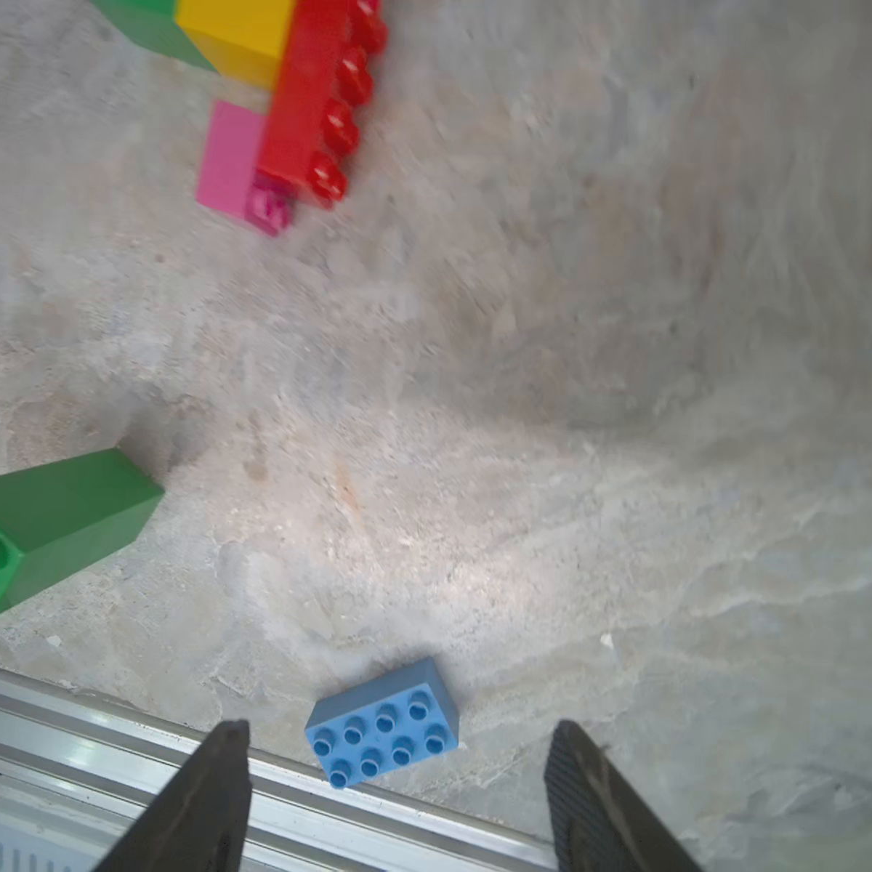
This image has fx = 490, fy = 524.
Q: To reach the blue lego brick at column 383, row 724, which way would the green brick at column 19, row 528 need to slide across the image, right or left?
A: right
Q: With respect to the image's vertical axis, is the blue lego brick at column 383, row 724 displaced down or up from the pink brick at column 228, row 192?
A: down
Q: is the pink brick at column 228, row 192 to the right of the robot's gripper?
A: no
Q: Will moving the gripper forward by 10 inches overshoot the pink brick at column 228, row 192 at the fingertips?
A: yes
